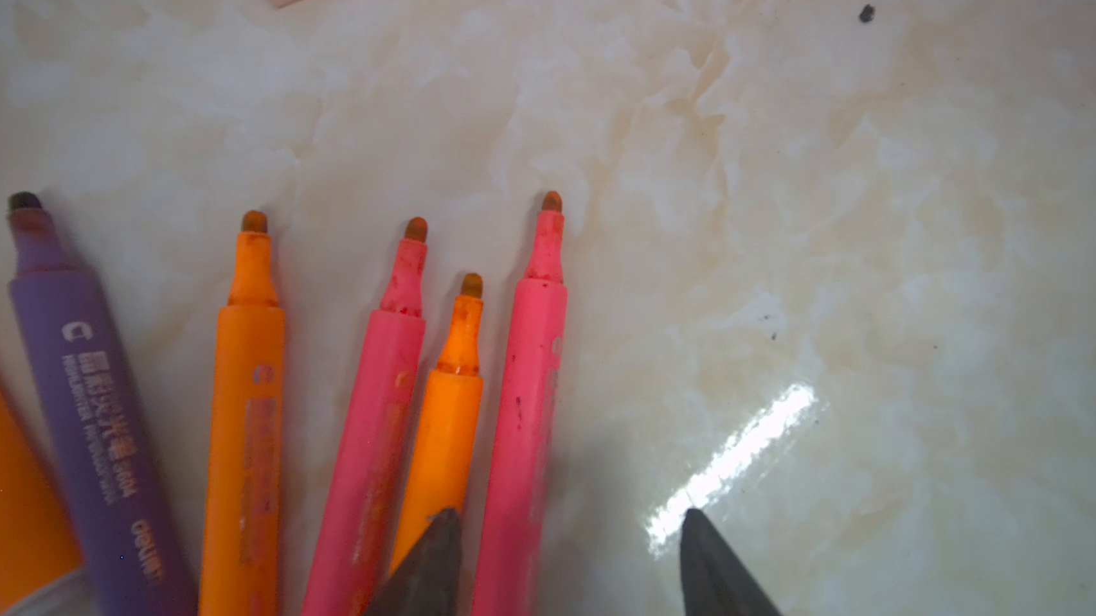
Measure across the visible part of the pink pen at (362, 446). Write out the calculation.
Real size ≈ 1.5 cm
Endpoints: (341, 442), (401, 456)
Size in pixels = √((401 − 341)² + (456 − 442)²) = 62 px
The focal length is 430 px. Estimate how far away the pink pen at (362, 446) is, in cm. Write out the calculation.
Depth = focal length × real size ÷ size in pixels = 430 × 1.5 ÷ 62 = 10.4 cm
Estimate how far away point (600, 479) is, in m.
0.123
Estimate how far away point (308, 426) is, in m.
0.121
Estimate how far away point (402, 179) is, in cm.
13.3
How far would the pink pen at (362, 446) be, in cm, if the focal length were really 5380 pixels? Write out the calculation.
Depth = focal length × real size ÷ size in pixels = 5380 × 1.5 ÷ 62 = 130.2 cm
